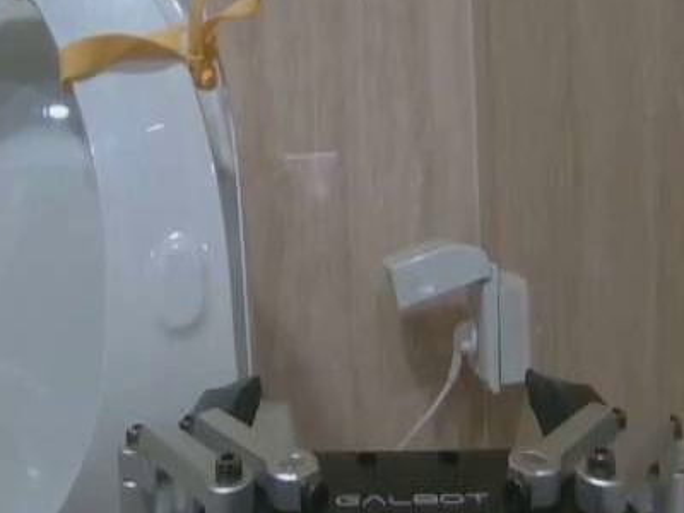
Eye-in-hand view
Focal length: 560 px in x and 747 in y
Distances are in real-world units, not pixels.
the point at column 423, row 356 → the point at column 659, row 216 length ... 0.386 metres
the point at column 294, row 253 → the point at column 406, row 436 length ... 0.228 metres
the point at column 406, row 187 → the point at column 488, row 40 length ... 0.175 metres
